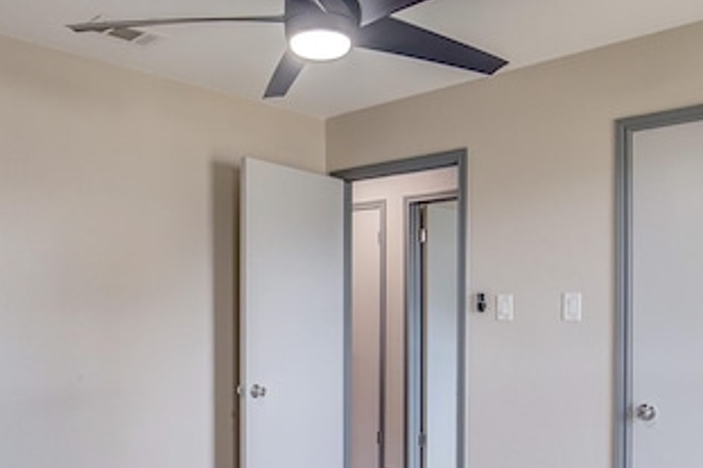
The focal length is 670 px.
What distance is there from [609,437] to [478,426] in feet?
2.01

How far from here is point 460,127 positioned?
337cm

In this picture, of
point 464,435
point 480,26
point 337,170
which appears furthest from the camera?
point 337,170

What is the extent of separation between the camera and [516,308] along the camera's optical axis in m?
3.07

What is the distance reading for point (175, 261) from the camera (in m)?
3.20

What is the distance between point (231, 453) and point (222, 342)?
1.92ft

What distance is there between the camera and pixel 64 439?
272 cm

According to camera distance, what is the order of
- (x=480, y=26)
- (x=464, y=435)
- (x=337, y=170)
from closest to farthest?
(x=480, y=26) → (x=464, y=435) → (x=337, y=170)

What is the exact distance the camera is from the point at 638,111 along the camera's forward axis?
2823mm

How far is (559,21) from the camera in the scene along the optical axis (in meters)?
2.66

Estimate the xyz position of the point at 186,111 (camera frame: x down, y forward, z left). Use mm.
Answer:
(-587, 3320, 816)

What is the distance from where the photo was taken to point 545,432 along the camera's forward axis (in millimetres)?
2941

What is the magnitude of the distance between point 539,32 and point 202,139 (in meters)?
1.63

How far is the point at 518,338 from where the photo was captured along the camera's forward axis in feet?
10.0

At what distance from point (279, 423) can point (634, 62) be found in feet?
7.48

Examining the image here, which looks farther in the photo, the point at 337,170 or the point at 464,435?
the point at 337,170

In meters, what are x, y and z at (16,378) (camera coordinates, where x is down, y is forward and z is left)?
(0.59, 2.60, 1.36)

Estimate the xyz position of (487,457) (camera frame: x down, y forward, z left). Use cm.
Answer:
(107, 311, -64)

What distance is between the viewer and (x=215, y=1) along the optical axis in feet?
7.91

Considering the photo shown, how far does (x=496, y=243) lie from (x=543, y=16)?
1011 mm

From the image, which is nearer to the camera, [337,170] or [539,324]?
[539,324]

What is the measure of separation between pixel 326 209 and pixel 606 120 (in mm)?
1500
